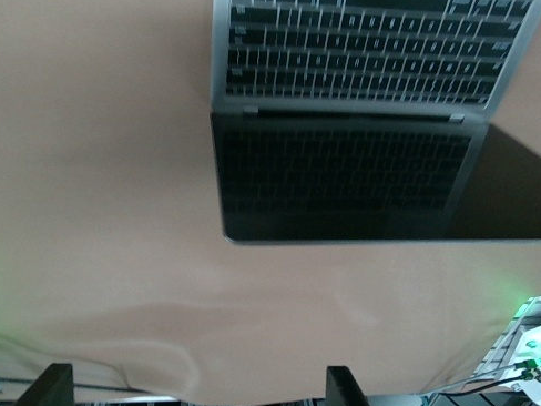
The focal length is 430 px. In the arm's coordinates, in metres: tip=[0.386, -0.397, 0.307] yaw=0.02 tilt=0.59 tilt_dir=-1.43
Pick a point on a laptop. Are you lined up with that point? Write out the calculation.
Laptop: pixel (368, 62)
Where the gripper would land: (188, 73)
Offset right in the image ≈ 0.173 m
Offset up in the image ≈ 0.004 m
Image right, in the arm's axes = (cos(yaw), sin(yaw)) = (cos(0.02), sin(0.02)) = (1.000, 0.020)
Image up, in the arm's axes = (-sin(yaw), cos(yaw)) = (-0.020, 1.000)
Move = offset right · image right + offset up · image up = 0.173 · (1.000, 0.020) + 0.004 · (-0.020, 1.000) = (0.173, 0.007) m
Goal = tip + move = (0.386, -0.397) + (0.173, 0.007) = (0.559, -0.390) m
Length of the move = √(0.173² + 0.007²) = 0.173 m
Lined up (within 0.02 m)? 0.173 ≥ 0.02, so no
